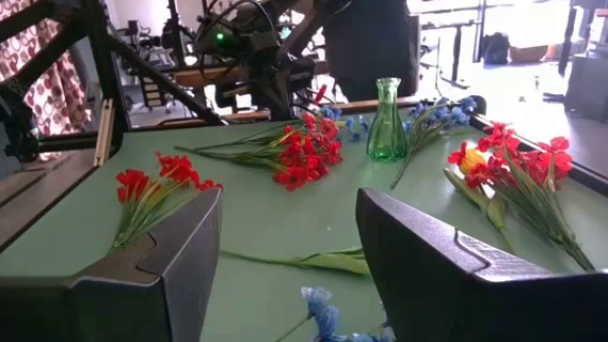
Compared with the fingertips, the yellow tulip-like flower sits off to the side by 26.6 cm to the right.
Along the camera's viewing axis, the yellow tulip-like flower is 45.6 cm out.
